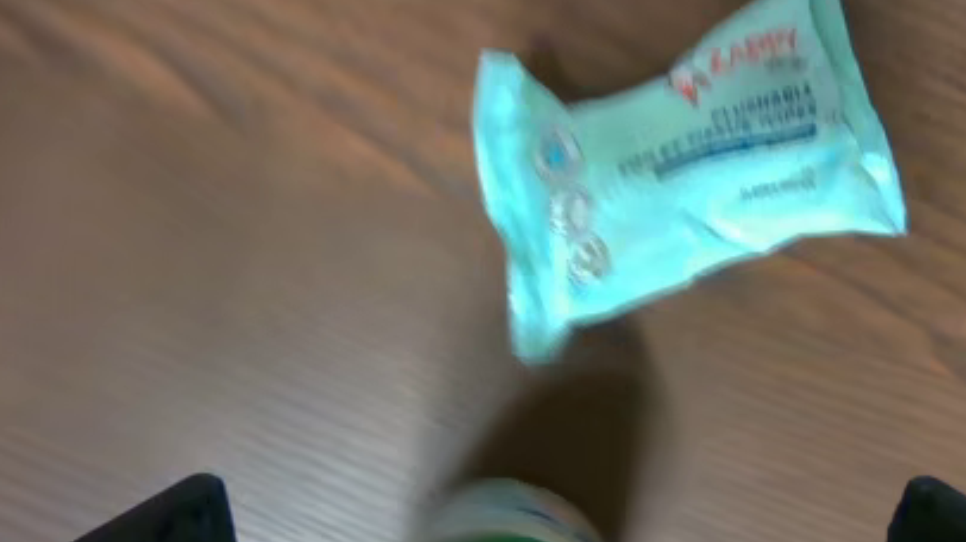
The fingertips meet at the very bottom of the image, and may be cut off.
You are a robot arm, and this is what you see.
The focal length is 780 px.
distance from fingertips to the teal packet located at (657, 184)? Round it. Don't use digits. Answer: thirteen centimetres
